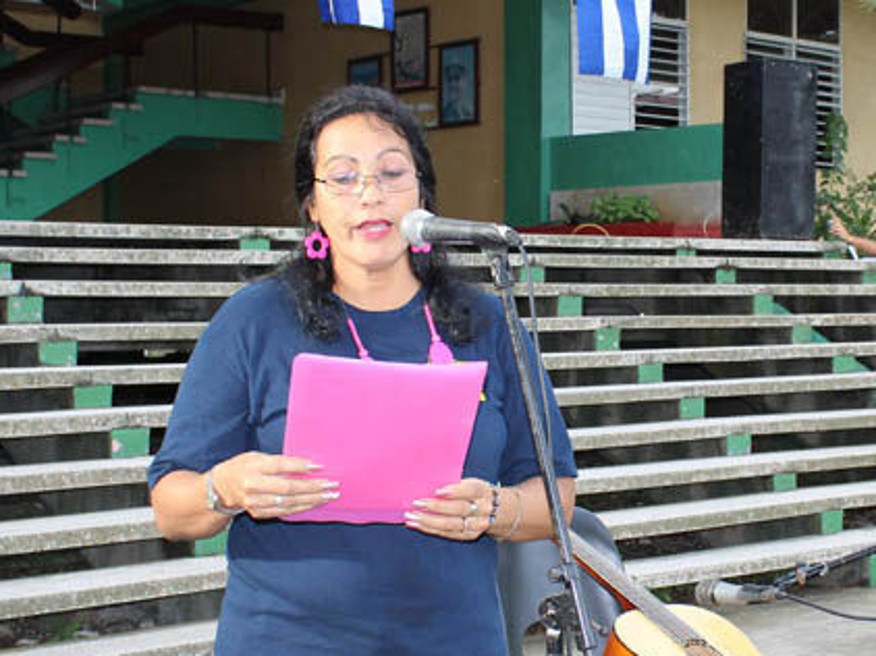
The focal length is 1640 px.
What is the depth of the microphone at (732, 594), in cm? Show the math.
Edges: (695, 593), (779, 593)
Real size across the view ≈ 15.0 cm
Size in pixels = 779 - 695 = 84 px
Depth = focal length · real size / size in pixels = 1640 · 15.0 / 84 = 292.9 cm
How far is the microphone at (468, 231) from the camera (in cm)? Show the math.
Edges: (400, 231), (519, 234)
Real size across the view ≈ 18.3 cm
Size in pixels = √((519 - 400)² + (234 - 231)²) = 119 px
Depth = focal length · real size / size in pixels = 1640 · 18.3 / 119 = 252.2 cm
